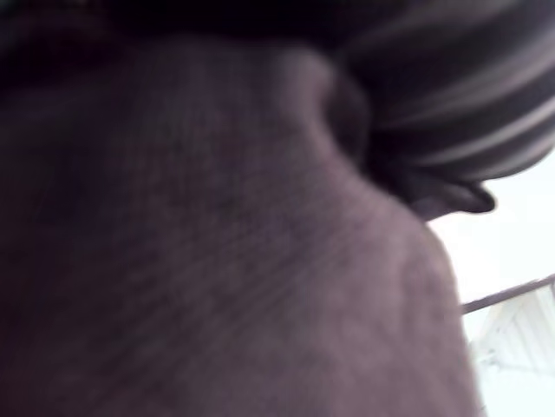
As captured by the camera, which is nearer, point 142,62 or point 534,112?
point 142,62

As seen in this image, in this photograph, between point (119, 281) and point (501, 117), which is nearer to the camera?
point (119, 281)

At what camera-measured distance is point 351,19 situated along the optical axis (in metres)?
0.049

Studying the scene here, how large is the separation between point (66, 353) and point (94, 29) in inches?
2.20

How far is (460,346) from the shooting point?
2.45 inches

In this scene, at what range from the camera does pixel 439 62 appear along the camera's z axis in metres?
0.058

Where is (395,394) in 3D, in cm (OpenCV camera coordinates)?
(2.2, 3.6, 5.3)

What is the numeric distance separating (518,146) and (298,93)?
0.057 meters

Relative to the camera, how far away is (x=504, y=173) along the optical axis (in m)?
0.073

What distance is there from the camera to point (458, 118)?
0.062 meters

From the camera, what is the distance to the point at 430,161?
0.231 feet

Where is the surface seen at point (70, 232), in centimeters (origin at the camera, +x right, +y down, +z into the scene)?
(-3.5, 0.2, 4.2)

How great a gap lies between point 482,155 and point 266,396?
0.074 metres

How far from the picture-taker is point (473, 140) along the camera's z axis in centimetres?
6.6

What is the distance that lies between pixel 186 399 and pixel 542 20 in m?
0.084

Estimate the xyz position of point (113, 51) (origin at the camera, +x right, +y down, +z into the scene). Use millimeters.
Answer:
(-33, -32, 50)

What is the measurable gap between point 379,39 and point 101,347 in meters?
0.072

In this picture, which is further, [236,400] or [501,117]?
[501,117]

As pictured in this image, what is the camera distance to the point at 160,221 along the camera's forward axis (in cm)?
4.7

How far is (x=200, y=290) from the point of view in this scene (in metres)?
0.044
